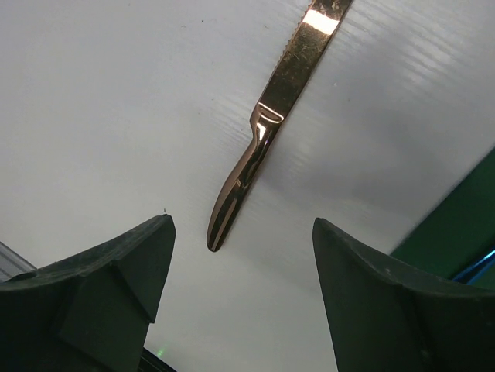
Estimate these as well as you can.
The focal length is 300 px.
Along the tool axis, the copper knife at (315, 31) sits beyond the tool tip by 7.9 cm.
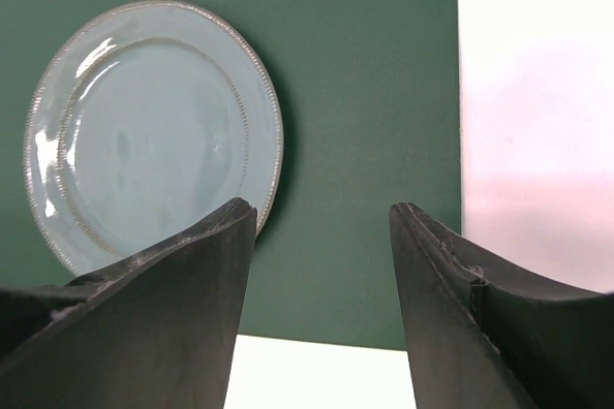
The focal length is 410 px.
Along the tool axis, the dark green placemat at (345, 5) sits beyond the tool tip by 18.7 cm.
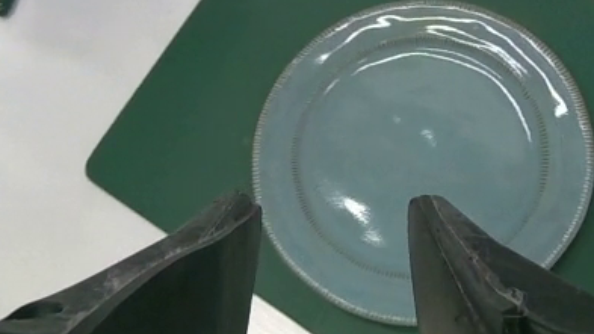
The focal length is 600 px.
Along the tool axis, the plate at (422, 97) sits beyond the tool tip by 20.2 cm.
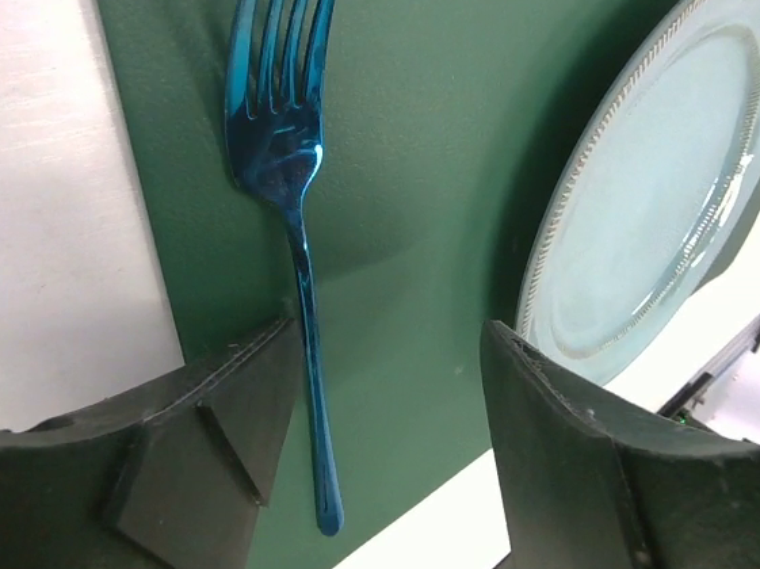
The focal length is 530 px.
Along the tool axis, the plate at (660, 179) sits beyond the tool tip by 11.4 cm.
